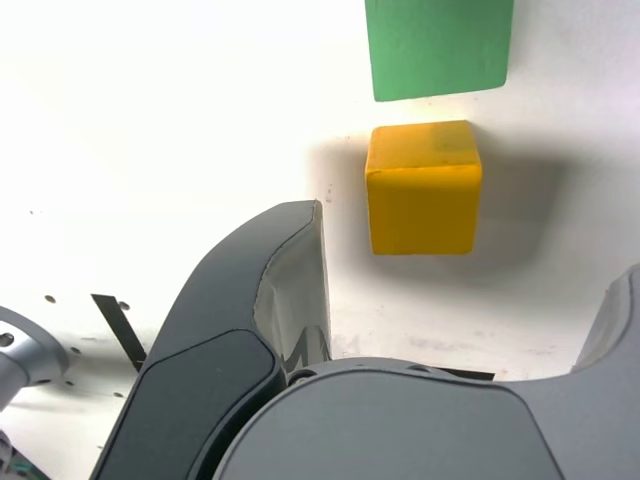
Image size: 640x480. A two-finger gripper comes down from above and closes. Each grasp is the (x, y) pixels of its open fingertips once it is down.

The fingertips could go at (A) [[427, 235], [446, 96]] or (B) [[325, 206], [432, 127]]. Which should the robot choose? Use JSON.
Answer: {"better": "A", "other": "finger_hits_object"}

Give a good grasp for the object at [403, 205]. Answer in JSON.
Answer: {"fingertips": [[347, 179], [496, 171]]}

